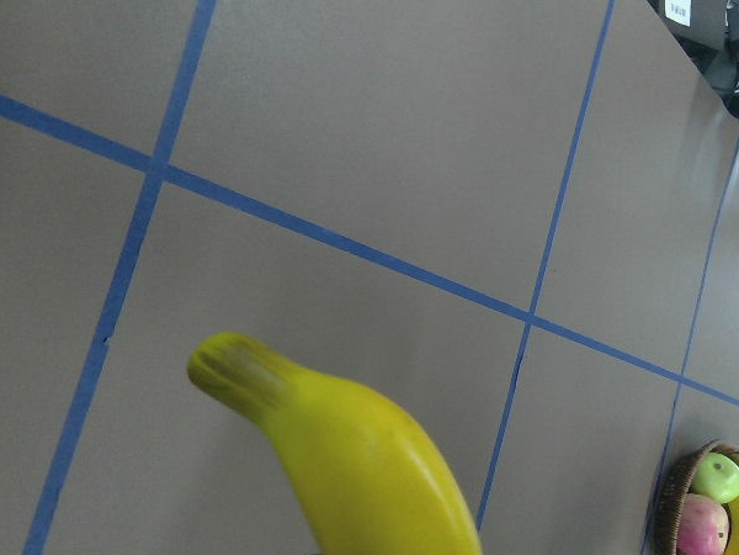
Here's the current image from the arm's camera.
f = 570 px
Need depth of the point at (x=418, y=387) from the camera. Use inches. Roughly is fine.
19
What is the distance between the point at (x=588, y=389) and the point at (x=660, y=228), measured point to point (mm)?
240
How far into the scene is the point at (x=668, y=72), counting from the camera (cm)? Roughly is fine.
71
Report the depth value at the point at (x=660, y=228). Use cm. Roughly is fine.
74
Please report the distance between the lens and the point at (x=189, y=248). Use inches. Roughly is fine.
14
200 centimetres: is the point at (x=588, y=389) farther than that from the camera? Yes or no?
No
